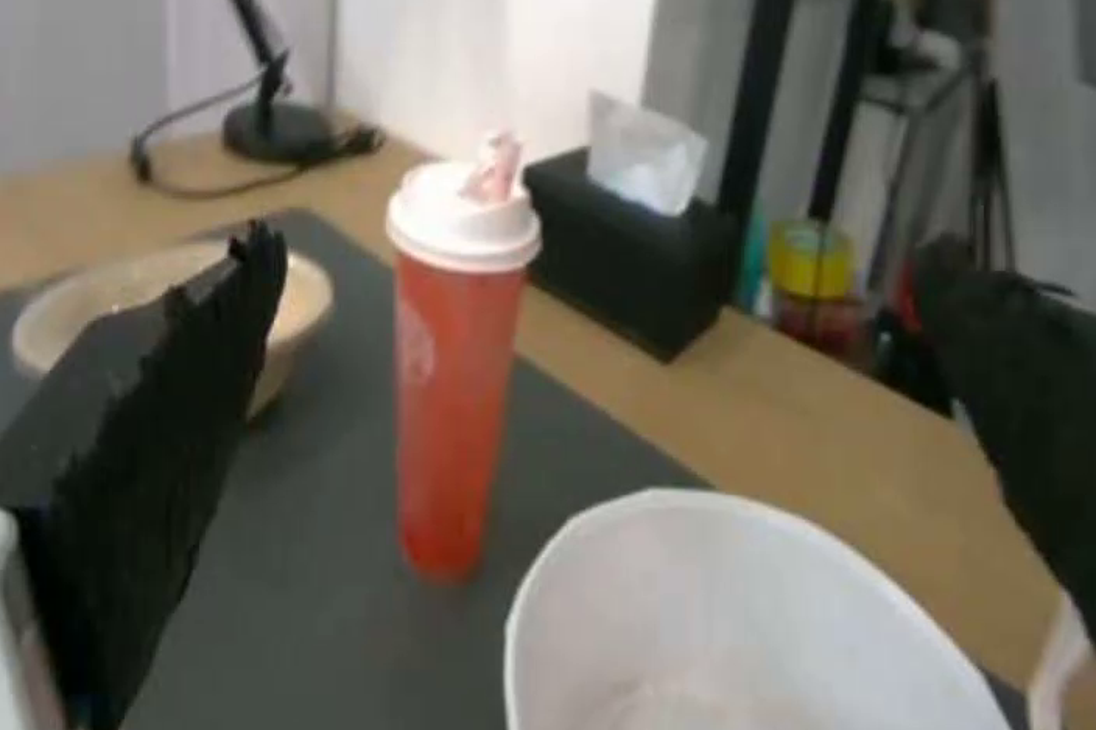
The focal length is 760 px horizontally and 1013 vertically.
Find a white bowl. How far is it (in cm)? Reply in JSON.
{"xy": [684, 618], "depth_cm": 43.8}
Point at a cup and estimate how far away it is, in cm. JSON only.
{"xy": [466, 248], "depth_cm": 41.6}
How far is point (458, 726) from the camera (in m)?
0.432
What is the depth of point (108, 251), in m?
0.750
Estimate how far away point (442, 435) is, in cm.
45.5
